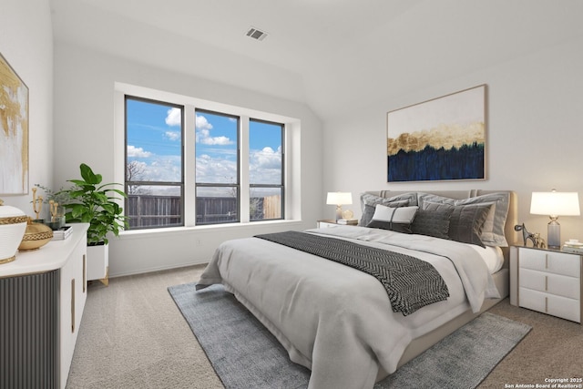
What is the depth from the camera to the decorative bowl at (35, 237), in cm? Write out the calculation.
Edge pixels: (31, 219), (19, 251)
Actual span across the view ≈ 18.2 cm
Span in pixels = sqrt((31 - 19)^2 + (251 - 219)^2) = 34 px
Focal length ≈ 270 px
Depth = focal length * actual span / span in pixels = 270 * 18.2 / 34 = 144.5 cm
